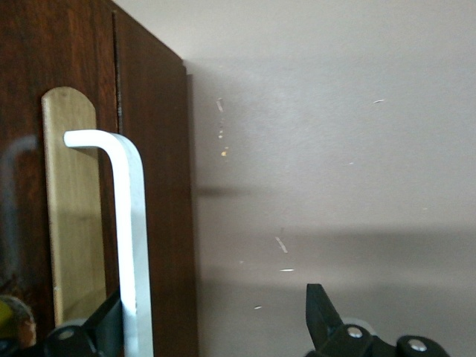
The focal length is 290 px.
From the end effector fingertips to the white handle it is 8.7 cm.
